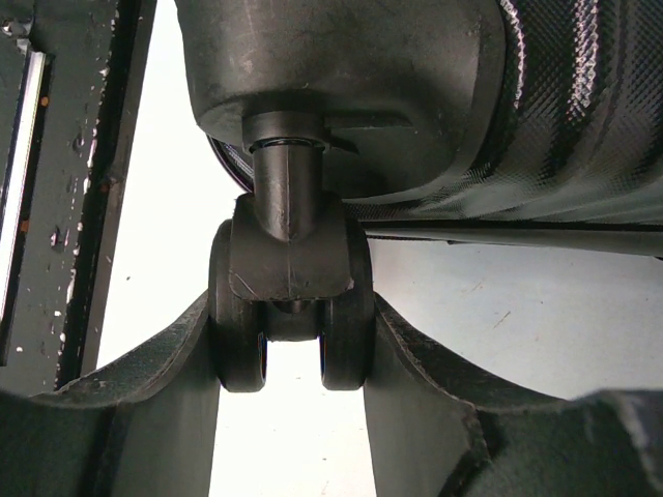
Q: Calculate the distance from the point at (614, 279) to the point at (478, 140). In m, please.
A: 0.269 m.
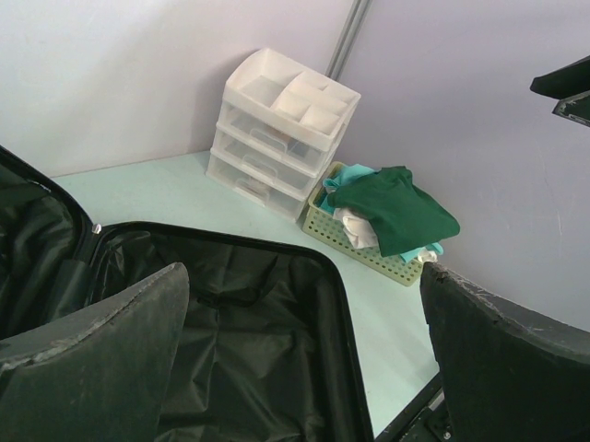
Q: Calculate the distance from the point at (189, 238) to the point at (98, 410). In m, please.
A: 0.559 m.
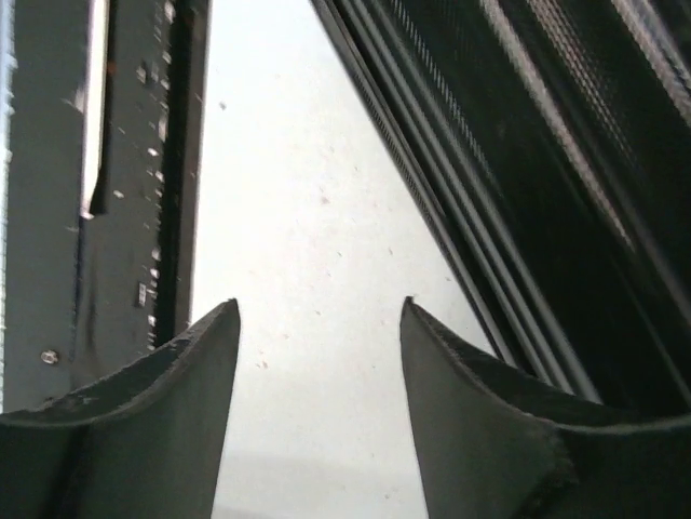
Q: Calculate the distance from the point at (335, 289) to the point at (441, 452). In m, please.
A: 0.214 m.
